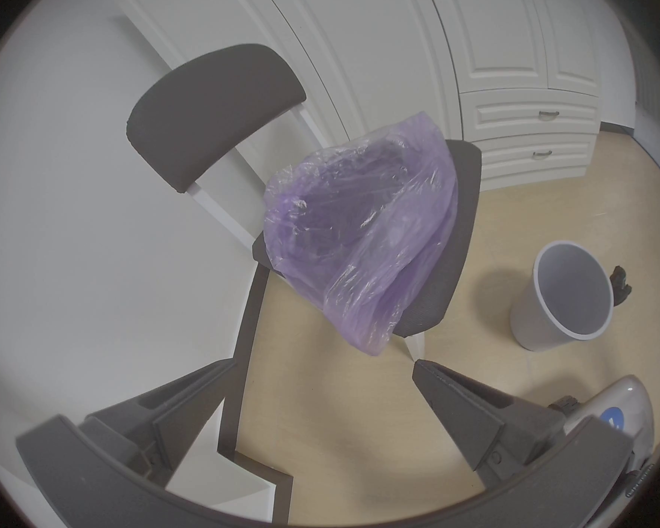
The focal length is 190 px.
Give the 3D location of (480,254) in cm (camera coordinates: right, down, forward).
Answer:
(53.4, -3.6, 58.4)

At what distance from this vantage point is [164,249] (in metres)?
0.526

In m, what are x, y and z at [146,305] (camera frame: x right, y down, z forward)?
(-0.560, 0.125, 0.438)

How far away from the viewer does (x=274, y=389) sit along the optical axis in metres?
0.631

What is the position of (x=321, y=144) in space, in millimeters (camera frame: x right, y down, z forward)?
(-21, -329, 482)

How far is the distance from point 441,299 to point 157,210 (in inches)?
32.05

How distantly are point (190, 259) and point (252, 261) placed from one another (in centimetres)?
32.1

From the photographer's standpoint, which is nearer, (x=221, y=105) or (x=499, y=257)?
(x=221, y=105)

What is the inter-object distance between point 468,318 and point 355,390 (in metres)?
0.408

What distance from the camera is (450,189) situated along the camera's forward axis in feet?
0.640

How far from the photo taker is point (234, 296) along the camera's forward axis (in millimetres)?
778

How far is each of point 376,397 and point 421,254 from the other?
1.715 ft

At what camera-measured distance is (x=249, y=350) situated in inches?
29.75

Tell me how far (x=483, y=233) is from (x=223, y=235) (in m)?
1.057

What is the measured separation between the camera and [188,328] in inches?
21.73

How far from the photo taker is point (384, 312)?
5.89 inches

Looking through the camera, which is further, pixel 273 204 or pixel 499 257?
pixel 499 257

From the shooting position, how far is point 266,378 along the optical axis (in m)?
0.668

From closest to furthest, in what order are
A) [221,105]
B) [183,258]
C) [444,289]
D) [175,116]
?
[444,289] < [175,116] < [221,105] < [183,258]

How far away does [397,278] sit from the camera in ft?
0.510

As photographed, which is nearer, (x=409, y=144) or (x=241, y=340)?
(x=409, y=144)

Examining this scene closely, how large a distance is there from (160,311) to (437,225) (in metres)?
0.733

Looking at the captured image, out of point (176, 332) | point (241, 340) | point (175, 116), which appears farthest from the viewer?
point (241, 340)
